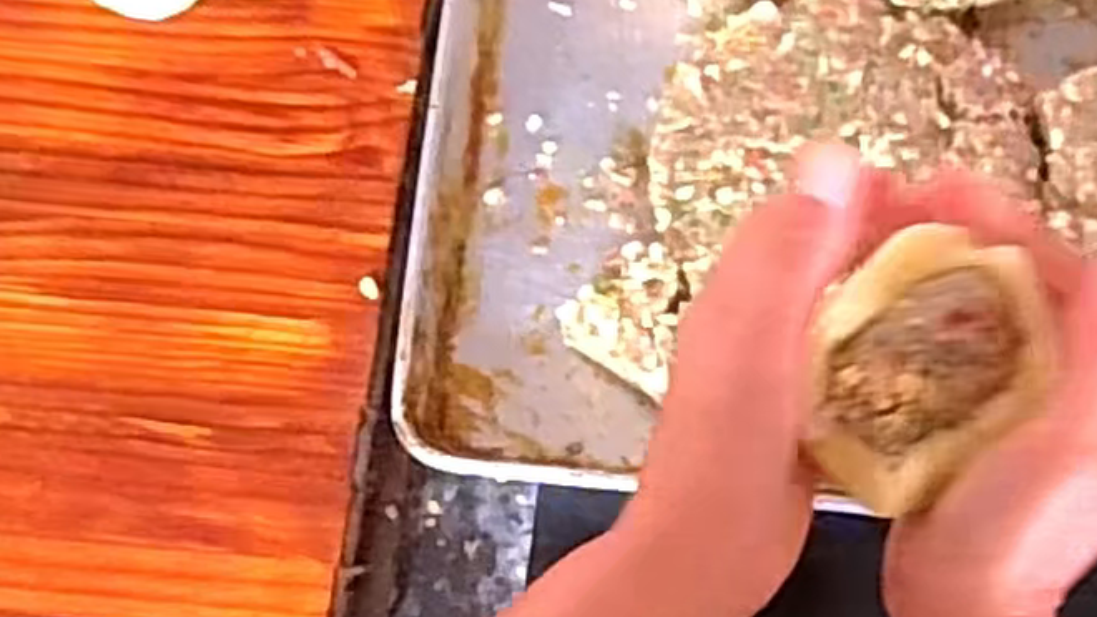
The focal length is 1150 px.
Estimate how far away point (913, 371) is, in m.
0.340
